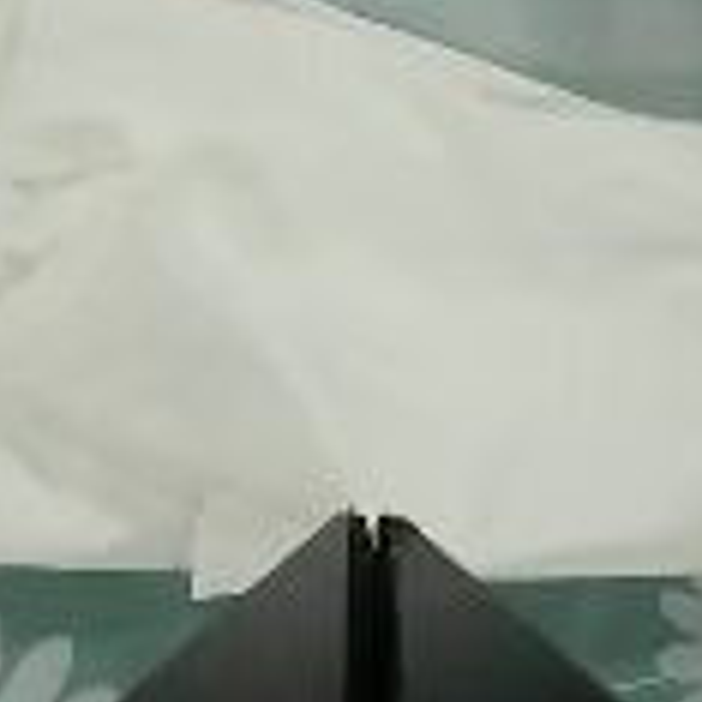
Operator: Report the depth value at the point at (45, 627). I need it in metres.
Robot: It's 0.39 metres away.
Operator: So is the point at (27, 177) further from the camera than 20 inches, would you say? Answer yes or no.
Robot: no
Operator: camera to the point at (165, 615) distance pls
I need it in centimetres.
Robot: 41 centimetres from the camera.
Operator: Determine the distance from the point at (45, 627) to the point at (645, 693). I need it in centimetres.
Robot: Just about 21 centimetres.
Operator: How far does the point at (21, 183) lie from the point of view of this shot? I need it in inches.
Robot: Depth: 14 inches.
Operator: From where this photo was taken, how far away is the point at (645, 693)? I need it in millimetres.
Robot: Approximately 490 millimetres.
